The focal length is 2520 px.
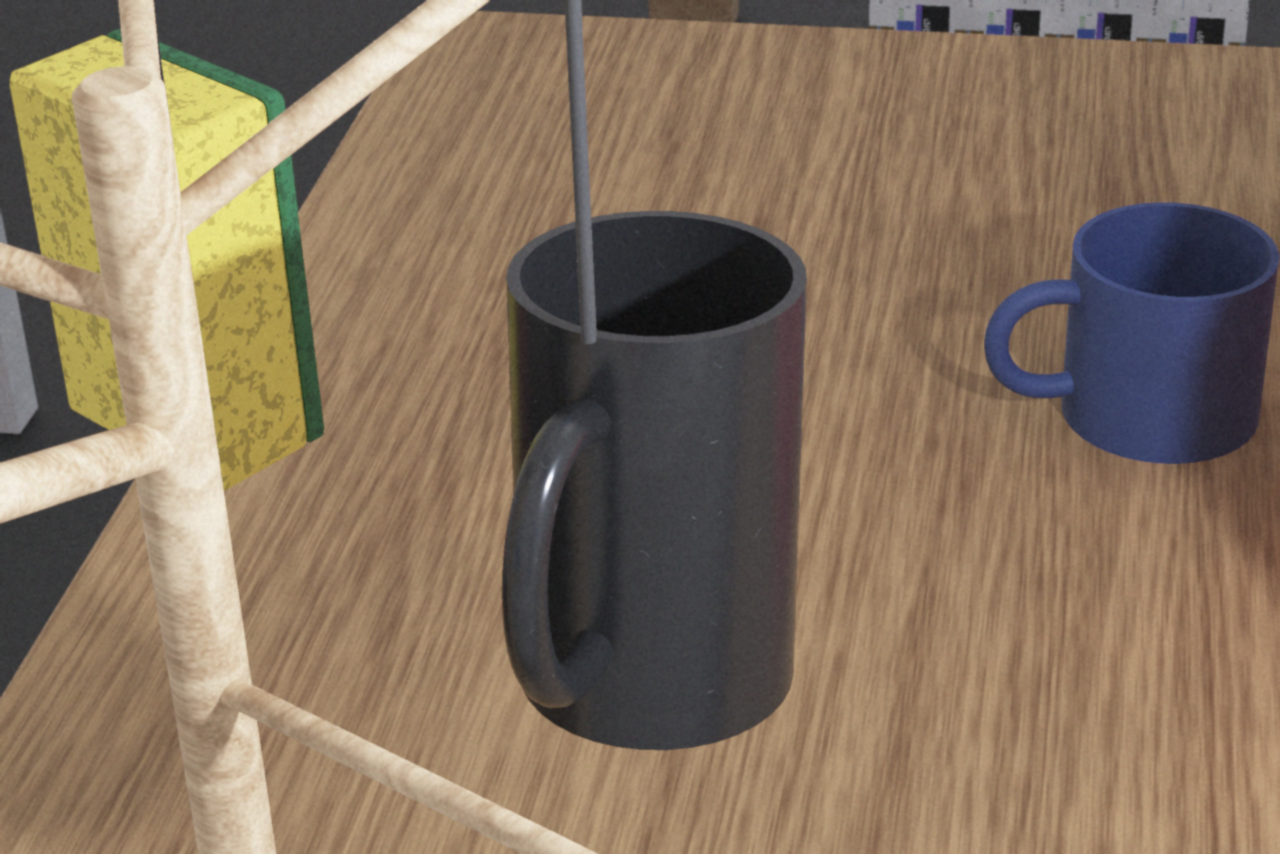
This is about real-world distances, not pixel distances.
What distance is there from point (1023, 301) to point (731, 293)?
422 millimetres

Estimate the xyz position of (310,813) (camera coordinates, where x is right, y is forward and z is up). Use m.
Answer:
(-0.111, 0.852, -0.130)

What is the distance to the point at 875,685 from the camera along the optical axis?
2.952ft

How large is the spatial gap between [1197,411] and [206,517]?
58.1 cm

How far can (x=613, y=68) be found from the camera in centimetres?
134.0

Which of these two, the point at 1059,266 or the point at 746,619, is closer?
the point at 746,619

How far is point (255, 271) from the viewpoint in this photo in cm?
70.0

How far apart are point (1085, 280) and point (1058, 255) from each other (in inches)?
6.45

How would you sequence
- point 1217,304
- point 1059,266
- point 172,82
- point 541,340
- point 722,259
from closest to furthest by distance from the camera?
point 541,340
point 722,259
point 172,82
point 1217,304
point 1059,266

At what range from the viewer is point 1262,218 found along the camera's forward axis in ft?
3.873

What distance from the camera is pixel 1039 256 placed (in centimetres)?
115.7

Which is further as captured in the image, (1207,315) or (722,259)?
(1207,315)

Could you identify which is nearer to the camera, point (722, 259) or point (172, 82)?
point (722, 259)

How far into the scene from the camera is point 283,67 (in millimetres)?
3596

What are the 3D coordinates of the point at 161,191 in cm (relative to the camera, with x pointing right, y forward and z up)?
(-8.9, 46.7, 4.4)

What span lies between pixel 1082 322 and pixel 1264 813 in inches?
9.49

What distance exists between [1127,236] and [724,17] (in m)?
2.645

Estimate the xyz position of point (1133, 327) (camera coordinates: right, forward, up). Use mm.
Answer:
(192, 984, 39)

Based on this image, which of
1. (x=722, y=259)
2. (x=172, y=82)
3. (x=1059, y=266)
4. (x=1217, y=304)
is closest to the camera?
(x=722, y=259)

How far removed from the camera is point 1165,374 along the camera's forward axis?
3.247ft

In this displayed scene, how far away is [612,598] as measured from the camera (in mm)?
573

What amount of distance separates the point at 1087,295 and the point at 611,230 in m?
0.442

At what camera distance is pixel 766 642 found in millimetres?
591
